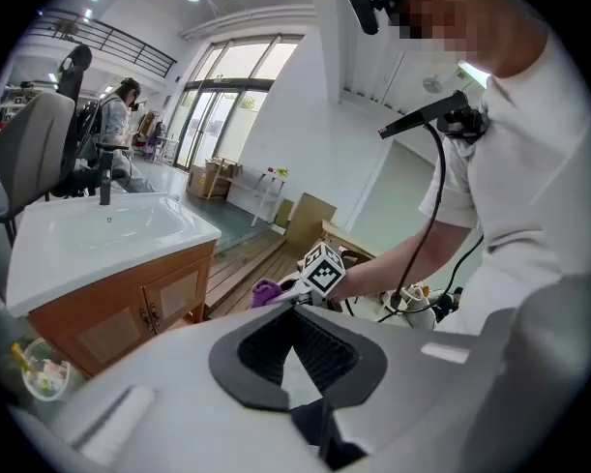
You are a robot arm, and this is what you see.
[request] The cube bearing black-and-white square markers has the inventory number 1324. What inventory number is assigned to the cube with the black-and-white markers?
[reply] Inventory number 1324
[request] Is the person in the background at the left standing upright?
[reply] No, that person is seated.
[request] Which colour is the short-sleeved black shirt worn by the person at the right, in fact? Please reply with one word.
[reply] White
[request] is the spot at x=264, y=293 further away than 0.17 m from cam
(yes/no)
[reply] yes
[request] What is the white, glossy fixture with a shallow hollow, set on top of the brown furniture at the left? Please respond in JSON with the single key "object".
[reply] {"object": "sink"}
